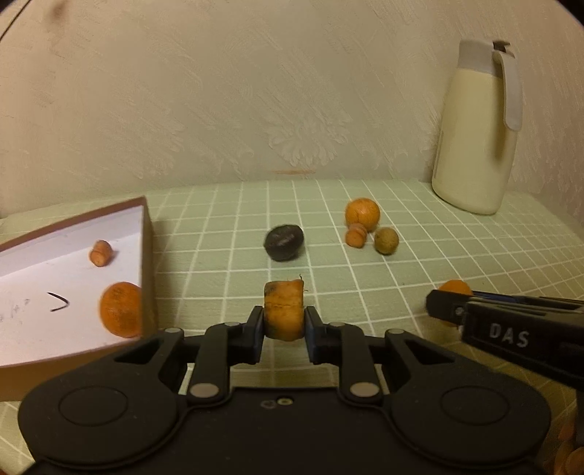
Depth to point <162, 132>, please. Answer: 37.4 cm
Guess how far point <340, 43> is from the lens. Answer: 31.6 cm
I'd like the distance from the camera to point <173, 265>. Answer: 25.2 cm
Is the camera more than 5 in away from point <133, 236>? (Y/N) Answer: Y
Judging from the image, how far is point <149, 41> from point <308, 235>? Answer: 37.9 cm
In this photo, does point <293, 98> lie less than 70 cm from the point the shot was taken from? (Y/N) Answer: Y
